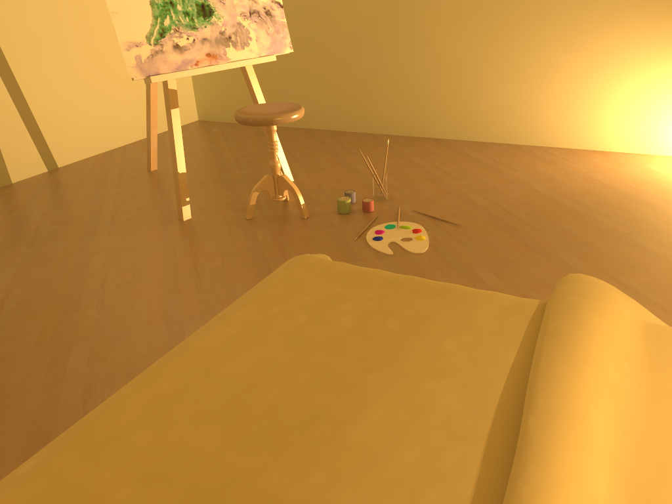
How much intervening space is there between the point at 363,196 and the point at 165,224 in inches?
42.9

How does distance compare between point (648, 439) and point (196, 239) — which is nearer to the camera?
point (648, 439)

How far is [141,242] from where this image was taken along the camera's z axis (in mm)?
2865

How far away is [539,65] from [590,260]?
185 centimetres

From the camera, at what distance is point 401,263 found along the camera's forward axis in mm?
2498

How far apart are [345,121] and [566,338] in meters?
3.74

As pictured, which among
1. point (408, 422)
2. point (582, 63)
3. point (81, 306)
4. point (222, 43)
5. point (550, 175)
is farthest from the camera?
point (582, 63)

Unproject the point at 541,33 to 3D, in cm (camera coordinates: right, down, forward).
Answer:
(130, -138, 368)

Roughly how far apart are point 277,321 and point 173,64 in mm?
2034

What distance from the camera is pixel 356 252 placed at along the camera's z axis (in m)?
2.62

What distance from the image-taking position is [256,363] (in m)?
1.19

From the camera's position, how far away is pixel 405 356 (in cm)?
118

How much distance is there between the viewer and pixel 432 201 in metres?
3.14

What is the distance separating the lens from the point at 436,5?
3.92m

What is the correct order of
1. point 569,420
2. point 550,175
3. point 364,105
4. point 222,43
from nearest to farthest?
point 569,420, point 222,43, point 550,175, point 364,105

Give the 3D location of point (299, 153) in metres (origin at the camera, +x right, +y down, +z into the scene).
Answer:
(-0.26, -0.70, 4.14)

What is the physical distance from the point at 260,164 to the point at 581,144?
7.00 ft

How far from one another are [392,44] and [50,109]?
2.45m

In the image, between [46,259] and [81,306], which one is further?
[46,259]

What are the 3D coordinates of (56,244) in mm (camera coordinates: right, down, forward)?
(-1393, -38, 2904)

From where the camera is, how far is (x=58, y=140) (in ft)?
13.6

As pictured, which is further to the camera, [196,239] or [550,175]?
[550,175]

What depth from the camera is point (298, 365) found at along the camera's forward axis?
1.18 meters
